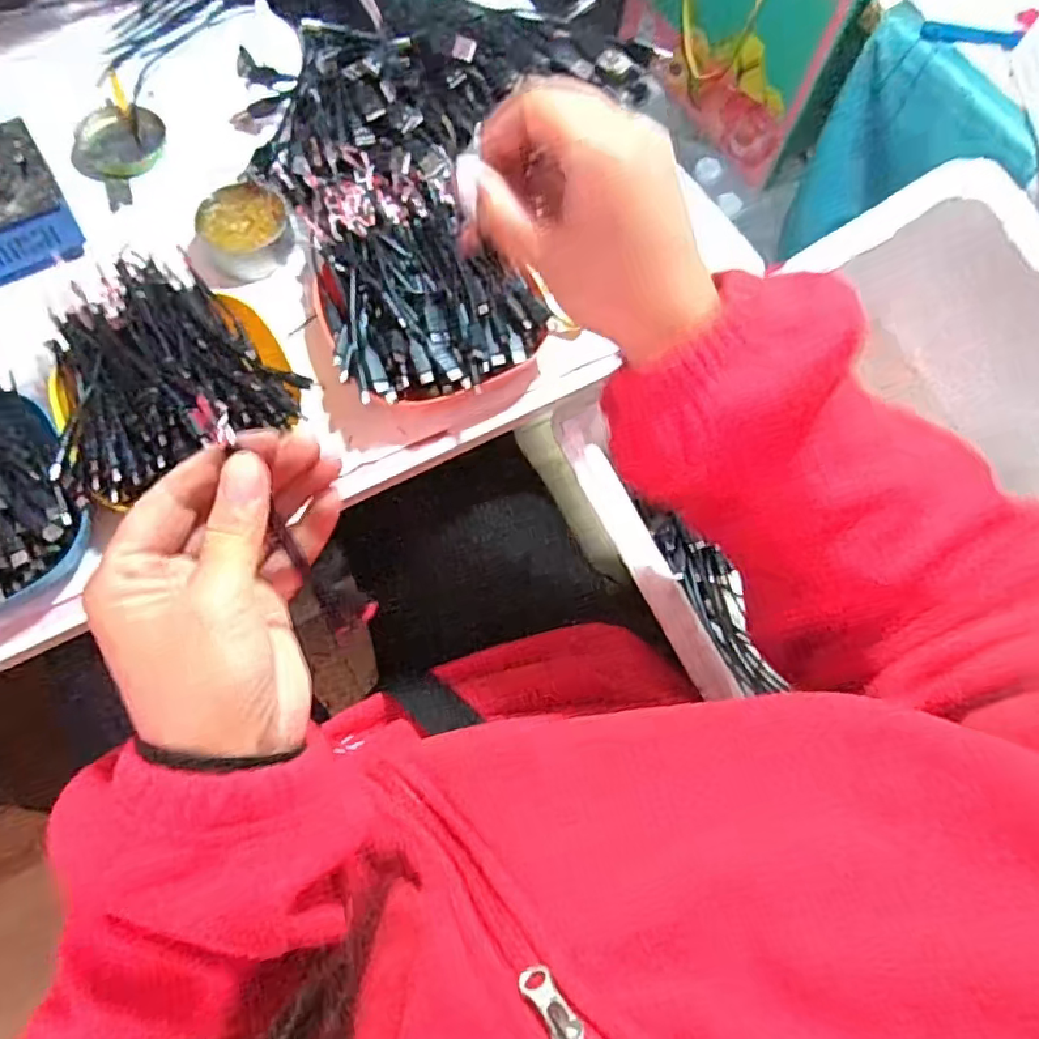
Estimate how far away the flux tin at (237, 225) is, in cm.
51.1
